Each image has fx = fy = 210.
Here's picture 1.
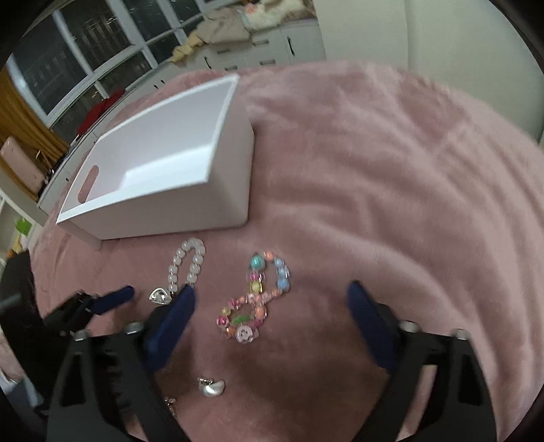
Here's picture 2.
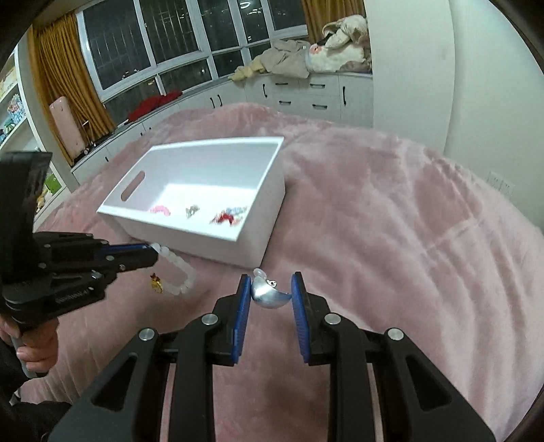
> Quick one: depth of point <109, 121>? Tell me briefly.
It's 1347 mm away.
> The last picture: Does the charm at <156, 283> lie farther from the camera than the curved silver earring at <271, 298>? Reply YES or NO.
YES
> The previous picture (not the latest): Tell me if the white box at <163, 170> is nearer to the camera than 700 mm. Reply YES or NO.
YES
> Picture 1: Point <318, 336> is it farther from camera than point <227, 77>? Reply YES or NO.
NO
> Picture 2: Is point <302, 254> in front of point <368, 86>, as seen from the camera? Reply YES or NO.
YES
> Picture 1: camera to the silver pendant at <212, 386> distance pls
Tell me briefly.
It's about 134 mm away.
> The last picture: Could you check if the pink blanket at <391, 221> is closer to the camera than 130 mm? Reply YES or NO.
NO
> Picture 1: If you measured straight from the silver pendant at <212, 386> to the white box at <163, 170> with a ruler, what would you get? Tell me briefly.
Looks like 316 mm.
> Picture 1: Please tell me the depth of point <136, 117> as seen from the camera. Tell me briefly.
Roughly 239 mm from the viewpoint.
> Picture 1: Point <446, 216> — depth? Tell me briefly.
Its depth is about 131 mm.
